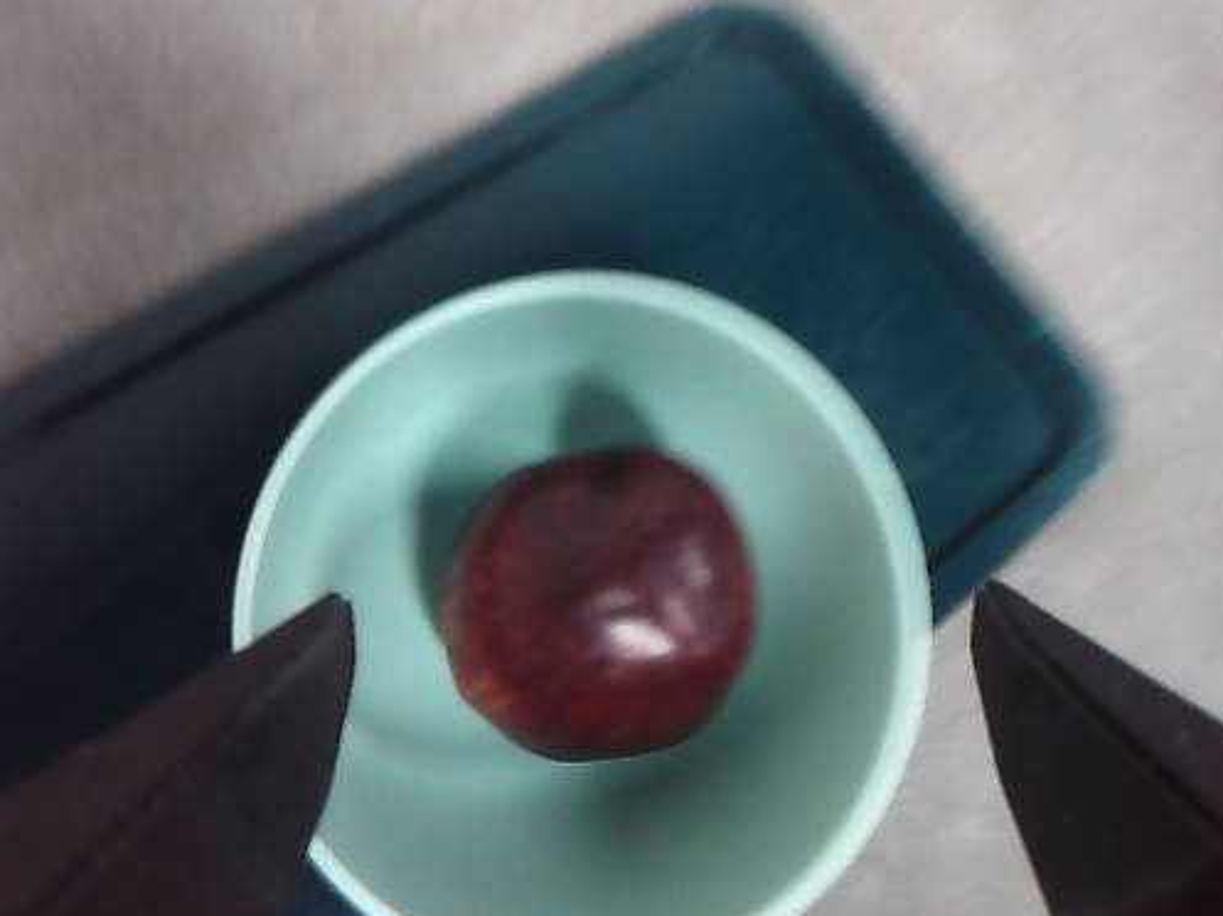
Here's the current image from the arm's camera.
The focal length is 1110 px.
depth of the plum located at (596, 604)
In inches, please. Close to 8.2 inches.
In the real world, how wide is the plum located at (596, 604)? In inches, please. The plum located at (596, 604): about 2.4 inches.
